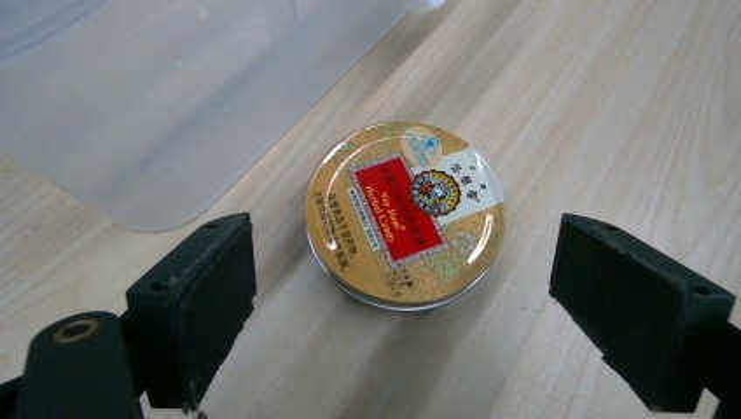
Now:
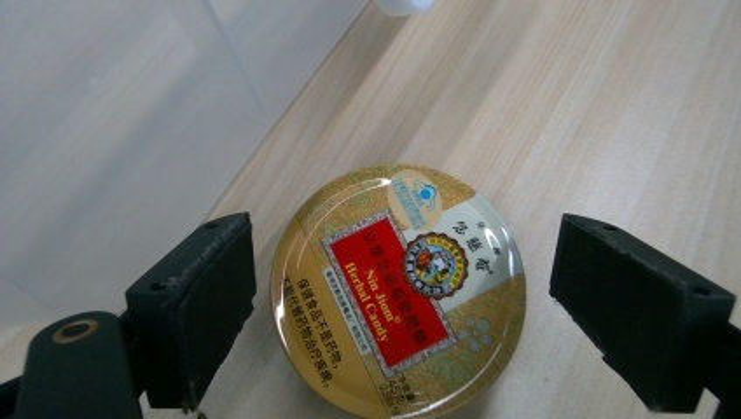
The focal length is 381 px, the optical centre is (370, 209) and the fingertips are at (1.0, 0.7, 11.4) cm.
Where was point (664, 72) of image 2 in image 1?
[626, 89]
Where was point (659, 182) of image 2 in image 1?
[622, 166]
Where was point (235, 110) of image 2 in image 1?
[286, 90]
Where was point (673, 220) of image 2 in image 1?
[634, 194]
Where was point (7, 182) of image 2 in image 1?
[101, 129]
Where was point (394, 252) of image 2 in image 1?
[404, 181]
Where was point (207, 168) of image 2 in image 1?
[258, 130]
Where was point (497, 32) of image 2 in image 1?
[493, 52]
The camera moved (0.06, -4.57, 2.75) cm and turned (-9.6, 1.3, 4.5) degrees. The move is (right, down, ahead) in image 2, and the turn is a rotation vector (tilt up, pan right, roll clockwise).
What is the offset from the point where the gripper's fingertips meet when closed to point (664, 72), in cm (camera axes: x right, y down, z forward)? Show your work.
In image 1: (626, 89)
Lens distortion: small
With the camera's turn undone = (626, 89) rotated by (9.6, -1.3, -4.5) degrees = (619, -5)
Disparity in y = -5 - 72 = -77 px
Pixels from centre = -5 - 209 = -214 px
Depth = (focal length * move down - pixels from centre * move ahead) / disparity = (381 * (-4.57) - (-214) * 2.75) / (-77) = (-1741.17 - (-588.5)) / (-77) = -1152.67 / (-77) = 15.0 cm
Right of the camera ≈ 11.8 cm
Down from the camera ≈ -5.5 cm
From the fingertips = (right, down, depth) - fingertips = (11.8, -5.5, 15.0) - (1.0, 0.7, 11.4) = (10.8, -6.2, 3.6) cm
If I closed now, would that point be between the fingertips? no
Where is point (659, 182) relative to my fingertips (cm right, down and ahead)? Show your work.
In image 1: (622, 166)
Lens distortion: small
With the camera's turn undone = (622, 166) rotated by (9.6, -1.3, -4.5) degrees = (612, 81)
Disparity in y = 81 - 182 = -101 px
Pixels from centre = 81 - 209 = -128 px
Depth = (focal length * move down - pixels from centre * move ahead) / disparity = (381 * (-4.57) - (-128) * 2.75) / (-101) = (-1741.17 - (-352)) / (-101) = -1389.17 / (-101) = 13.8 cm
Right of the camera = (x - centre x) * depth / focal length = (659 - 370) * 13.8 / 381 = 10.5 cm
Down from the camera = (y - centre y) * depth / focal length = (182 - 209) * 13.8 / 381 = -1.0 cm
From the fingertips = (right, down, depth) - fingertips = (10.5, -1.0, 13.8) - (1.0, 0.7, 11.4) = (9.5, -1.7, 2.4) cm
If I closed now, would that point be between the fingertips? no
